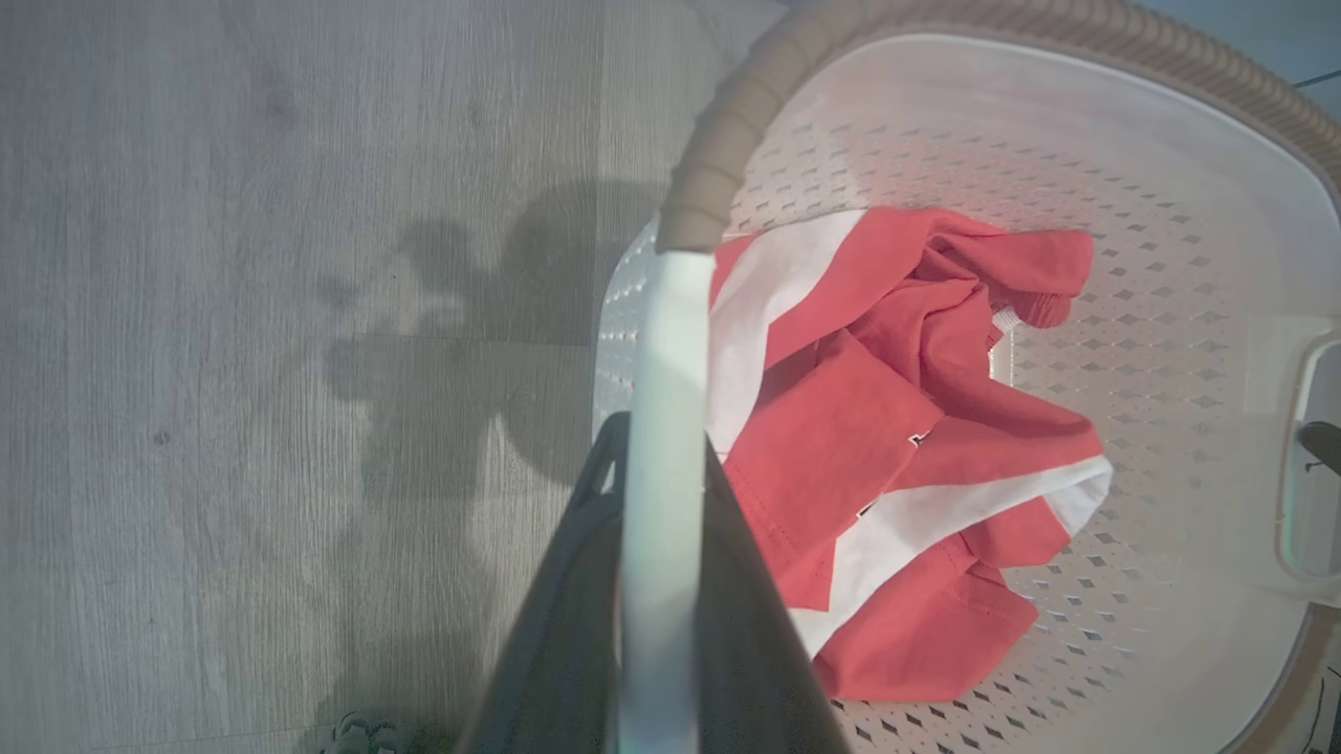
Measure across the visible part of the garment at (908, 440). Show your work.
Physical span ≈ 19.4 cm
Edges: (888, 208), (931, 699)
Apparent span = √((931 - 888)² + (699 - 208)²) = 493 px
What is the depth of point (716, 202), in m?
0.079
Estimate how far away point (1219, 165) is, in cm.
15.1
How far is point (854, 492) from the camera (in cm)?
17.3
